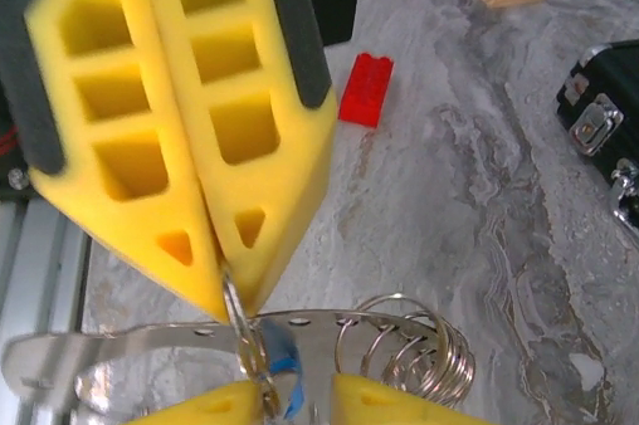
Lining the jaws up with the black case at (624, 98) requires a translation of 22.3cm right and 0.4cm up.
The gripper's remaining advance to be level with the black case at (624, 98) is 25.9cm.
